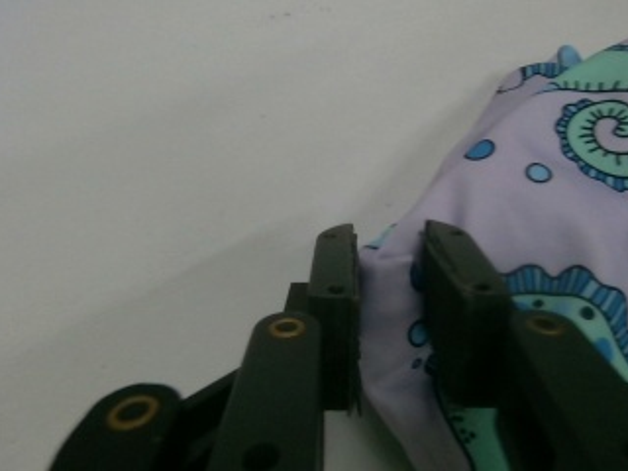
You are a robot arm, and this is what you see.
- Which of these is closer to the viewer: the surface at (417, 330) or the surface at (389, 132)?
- the surface at (417, 330)
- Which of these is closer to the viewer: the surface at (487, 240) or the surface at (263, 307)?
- the surface at (487, 240)
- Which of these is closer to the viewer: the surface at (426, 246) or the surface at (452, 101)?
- the surface at (426, 246)
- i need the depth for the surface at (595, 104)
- 0.098 m
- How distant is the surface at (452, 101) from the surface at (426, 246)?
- 0.096 m
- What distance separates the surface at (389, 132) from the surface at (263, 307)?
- 0.076 m
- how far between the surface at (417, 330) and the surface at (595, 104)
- 0.071 m
